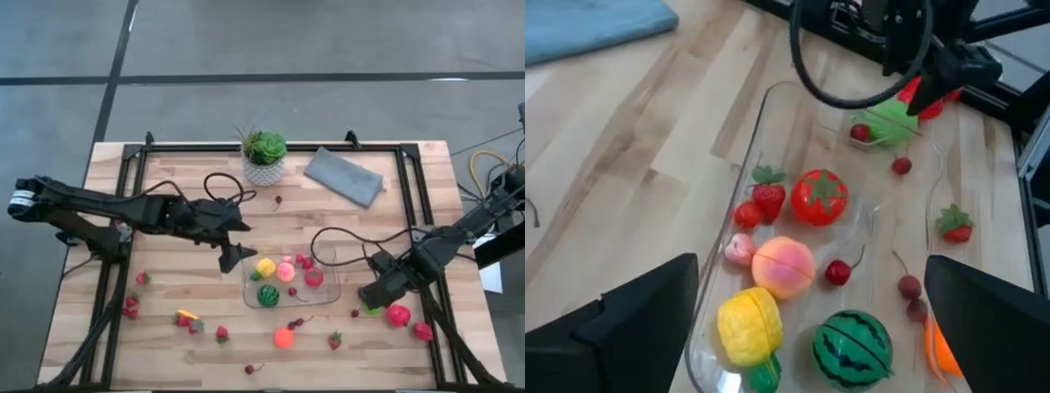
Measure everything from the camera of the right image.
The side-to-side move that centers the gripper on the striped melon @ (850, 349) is 41 millimeters right.
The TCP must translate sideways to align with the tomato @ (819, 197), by 25 millimeters right.
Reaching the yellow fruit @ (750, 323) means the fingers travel 32 millimeters left, 114 millimeters down and 121 millimeters forward.
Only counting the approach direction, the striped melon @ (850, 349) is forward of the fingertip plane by 118 millimeters.
